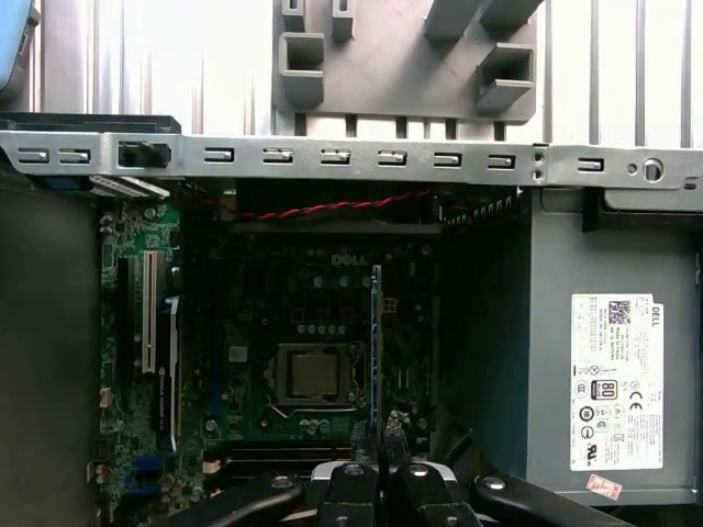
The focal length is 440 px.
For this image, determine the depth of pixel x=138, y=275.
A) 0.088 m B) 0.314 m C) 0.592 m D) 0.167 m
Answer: B) 0.314 m
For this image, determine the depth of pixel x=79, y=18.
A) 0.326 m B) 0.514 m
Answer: A) 0.326 m
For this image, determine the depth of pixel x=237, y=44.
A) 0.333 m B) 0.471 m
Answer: A) 0.333 m
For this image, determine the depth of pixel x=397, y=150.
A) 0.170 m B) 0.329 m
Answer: A) 0.170 m
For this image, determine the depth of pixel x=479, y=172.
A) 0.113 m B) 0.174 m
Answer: B) 0.174 m
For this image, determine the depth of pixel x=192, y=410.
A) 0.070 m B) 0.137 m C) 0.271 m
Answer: C) 0.271 m
